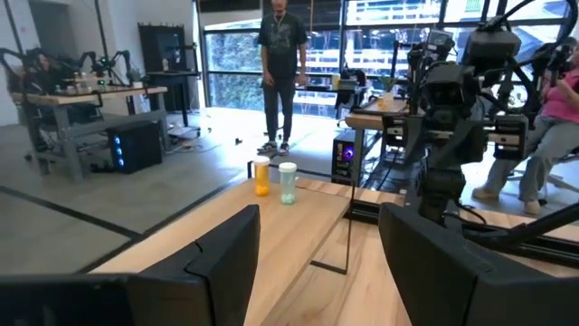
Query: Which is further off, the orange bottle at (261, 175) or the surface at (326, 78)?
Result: the surface at (326, 78)
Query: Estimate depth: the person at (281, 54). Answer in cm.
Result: ~302.9 cm
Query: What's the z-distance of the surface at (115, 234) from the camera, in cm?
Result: ~209.1 cm
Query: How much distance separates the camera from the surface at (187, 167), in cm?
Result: ~333.7 cm
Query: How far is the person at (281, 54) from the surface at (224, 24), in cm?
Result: ~221.3 cm
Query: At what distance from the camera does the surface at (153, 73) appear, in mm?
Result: ~3927 mm
